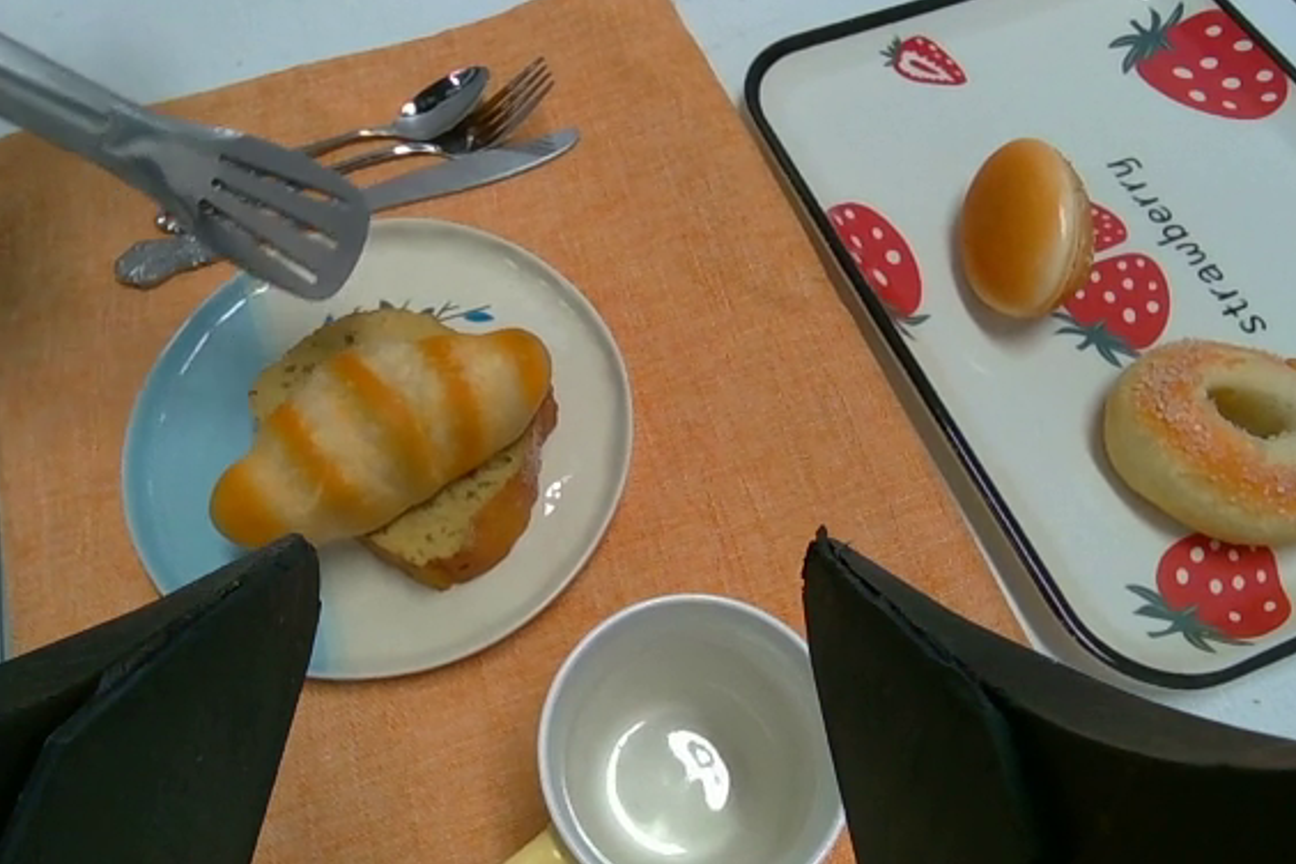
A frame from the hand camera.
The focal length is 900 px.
gripper opening for the round bun at x=1023, y=233: 5.6 centimetres
the strawberry tray z-depth: 47.6 centimetres
closer to viewer the round bun at x=1023, y=233 vs the yellow mug: the yellow mug
camera depth of the bread slice at x=463, y=531: 33.2 centimetres
